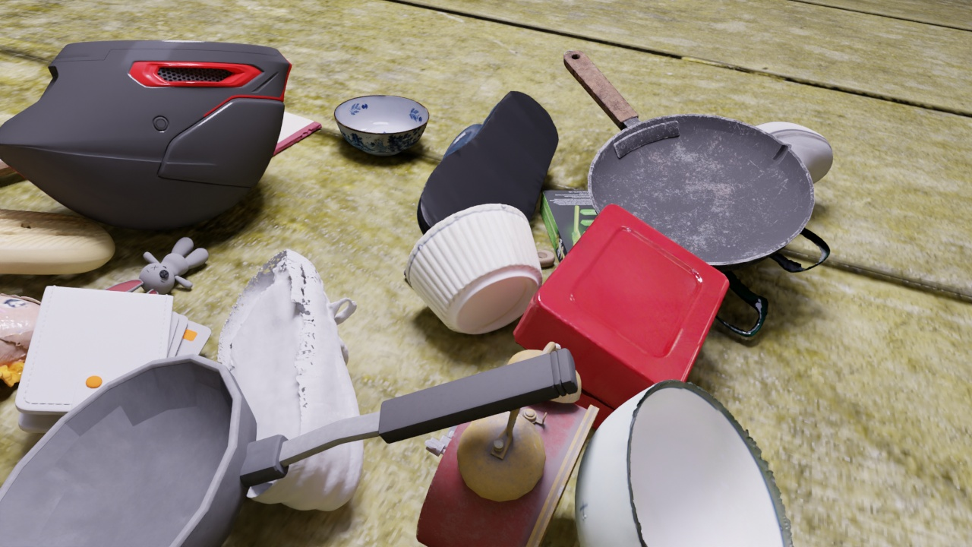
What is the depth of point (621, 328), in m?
0.495
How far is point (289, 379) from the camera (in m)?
0.472
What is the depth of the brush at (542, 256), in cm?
67.0
